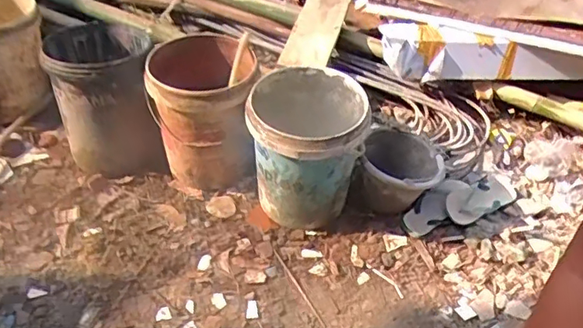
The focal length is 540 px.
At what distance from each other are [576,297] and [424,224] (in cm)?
115.2

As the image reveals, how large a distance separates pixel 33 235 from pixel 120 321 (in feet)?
1.217

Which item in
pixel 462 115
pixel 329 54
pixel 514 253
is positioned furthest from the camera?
pixel 329 54

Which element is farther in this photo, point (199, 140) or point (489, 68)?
point (489, 68)

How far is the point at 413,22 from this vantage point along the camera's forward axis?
1.990 meters

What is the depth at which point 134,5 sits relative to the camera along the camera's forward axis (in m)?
2.103

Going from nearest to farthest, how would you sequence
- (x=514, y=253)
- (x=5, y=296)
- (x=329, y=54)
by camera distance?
1. (x=5, y=296)
2. (x=514, y=253)
3. (x=329, y=54)

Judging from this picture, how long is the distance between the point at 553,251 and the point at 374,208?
1.675 ft

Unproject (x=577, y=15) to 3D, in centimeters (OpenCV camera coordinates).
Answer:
(103.2, -53.5, 193.8)

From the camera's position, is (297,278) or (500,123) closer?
(297,278)

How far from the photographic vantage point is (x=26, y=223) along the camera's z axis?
1.468 m

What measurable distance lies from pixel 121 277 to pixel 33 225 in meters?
0.318

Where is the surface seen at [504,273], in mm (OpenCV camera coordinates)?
(564, 289, 1419)

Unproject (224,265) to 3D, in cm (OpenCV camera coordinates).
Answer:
(-17.4, 26.3, 139.1)

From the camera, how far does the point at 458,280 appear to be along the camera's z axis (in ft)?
4.614

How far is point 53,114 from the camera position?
1.776m

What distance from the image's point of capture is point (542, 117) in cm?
190.0

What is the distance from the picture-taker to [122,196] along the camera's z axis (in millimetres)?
1533

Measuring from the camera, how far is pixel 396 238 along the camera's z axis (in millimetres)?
1489

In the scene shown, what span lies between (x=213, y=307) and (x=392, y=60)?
3.421 ft

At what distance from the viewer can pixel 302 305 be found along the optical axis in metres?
1.329

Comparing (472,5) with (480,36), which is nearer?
(480,36)

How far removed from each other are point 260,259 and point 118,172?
0.536 metres
